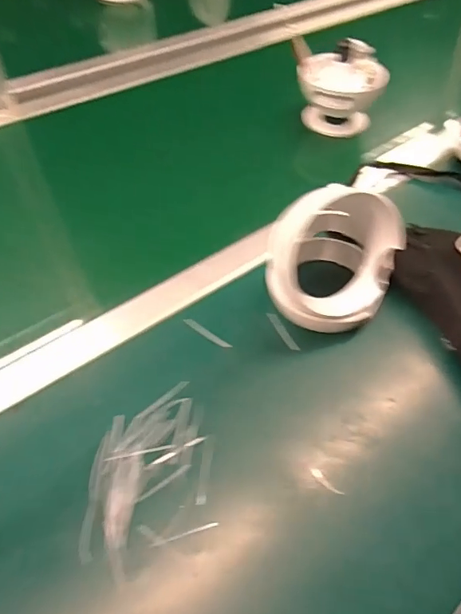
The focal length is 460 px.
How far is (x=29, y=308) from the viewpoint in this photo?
972 millimetres

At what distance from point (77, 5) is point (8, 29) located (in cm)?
22.7

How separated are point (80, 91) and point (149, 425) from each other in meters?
0.672

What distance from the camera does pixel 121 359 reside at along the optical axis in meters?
0.459

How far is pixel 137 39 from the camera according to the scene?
1137mm

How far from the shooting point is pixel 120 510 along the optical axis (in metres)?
0.355

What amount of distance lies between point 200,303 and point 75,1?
1.135 meters

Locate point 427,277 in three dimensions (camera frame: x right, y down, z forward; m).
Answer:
(0.199, -0.029, 0.450)

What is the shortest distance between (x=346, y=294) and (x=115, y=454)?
0.829ft

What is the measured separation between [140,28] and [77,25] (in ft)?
0.796

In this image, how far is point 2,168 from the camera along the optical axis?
2.665 feet

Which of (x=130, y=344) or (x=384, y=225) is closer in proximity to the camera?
(x=384, y=225)

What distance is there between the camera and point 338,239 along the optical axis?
0.500 meters

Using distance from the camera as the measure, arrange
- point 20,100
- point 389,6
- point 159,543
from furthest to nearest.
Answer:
1. point 389,6
2. point 20,100
3. point 159,543

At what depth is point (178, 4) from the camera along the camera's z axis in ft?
5.755

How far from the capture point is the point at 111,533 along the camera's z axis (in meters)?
0.344

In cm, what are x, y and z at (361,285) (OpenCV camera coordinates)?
(13.1, -2.1, 44.8)

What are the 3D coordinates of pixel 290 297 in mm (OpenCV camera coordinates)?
(59, -9, 441)

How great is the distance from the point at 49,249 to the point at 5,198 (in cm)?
13.0

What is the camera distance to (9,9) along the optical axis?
110.8cm

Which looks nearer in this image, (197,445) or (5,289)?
(197,445)

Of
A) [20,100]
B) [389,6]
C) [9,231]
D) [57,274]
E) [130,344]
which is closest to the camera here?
[130,344]

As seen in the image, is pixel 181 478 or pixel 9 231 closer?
pixel 181 478
